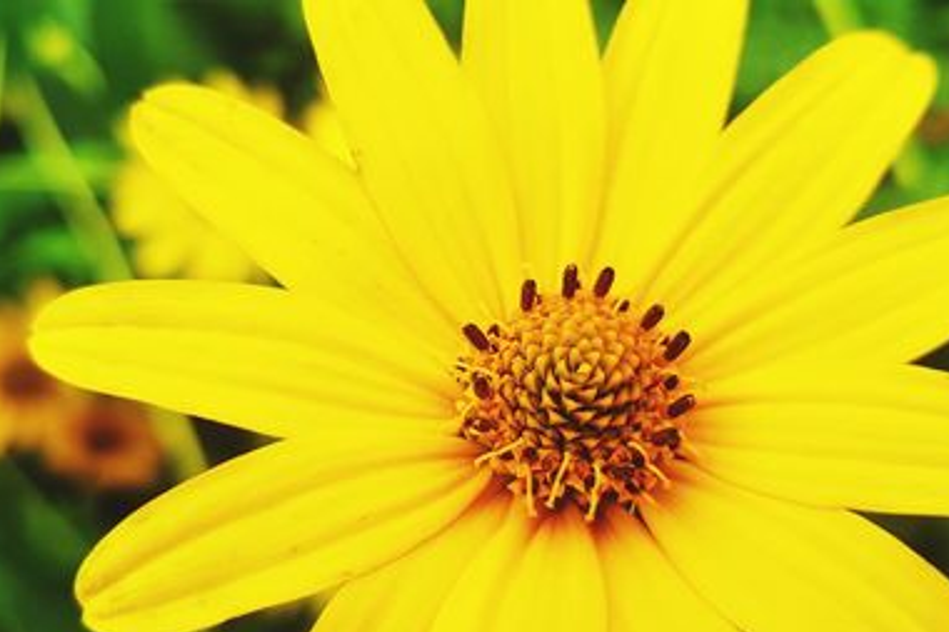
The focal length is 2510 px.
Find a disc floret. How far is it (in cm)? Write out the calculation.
Position in the image: (575, 398)
Edges: (520, 291), (645, 505)
Apparent size = √((645 - 520)² + (505 - 291)²) = 248 px
Actual size ≈ 1.7 cm
Distance from the camera = focal length · actual size / apparent size = 2510 · 1.7 / 248 = 17.2 cm
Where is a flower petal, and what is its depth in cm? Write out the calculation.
Position in the image: (270, 528)
Edges: (81, 598), (470, 463)
Apparent size = √((470 - 81)² + (598 - 463)²) = 412 px
Actual size ≈ 2.7 cm
Distance from the camera = focal length · actual size / apparent size = 2510 · 2.7 / 412 = 16.4 cm
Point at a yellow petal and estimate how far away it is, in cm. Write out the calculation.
Position in the image: (240, 355)
Edges: (36, 325), (450, 390)
Apparent size = √((450 - 36)² + (390 - 325)²) = 419 px
Actual size ≈ 2.8 cm
Distance from the camera = focal length · actual size / apparent size = 2510 · 2.8 / 419 = 16.8 cm
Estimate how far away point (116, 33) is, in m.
0.229
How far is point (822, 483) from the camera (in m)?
0.165
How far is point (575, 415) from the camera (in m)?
0.174
